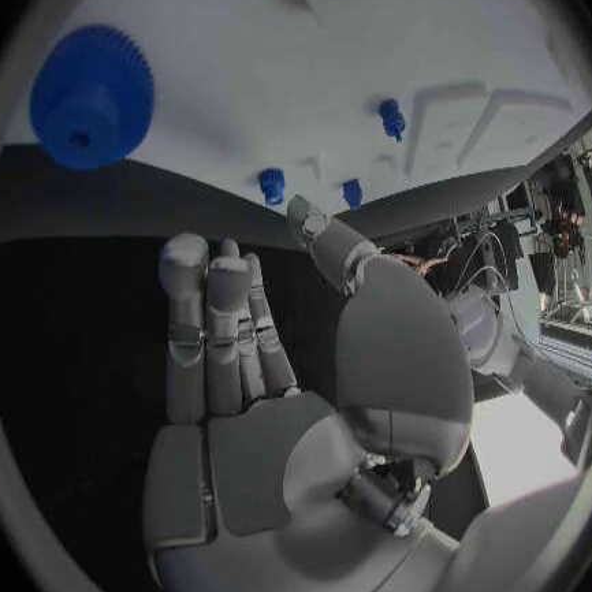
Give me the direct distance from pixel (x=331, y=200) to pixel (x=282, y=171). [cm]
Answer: 10.1 cm
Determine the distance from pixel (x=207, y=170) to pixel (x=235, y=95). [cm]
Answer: 6.1 cm
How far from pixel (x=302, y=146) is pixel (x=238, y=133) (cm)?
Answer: 4.9 cm
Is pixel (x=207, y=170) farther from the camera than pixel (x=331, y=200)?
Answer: no
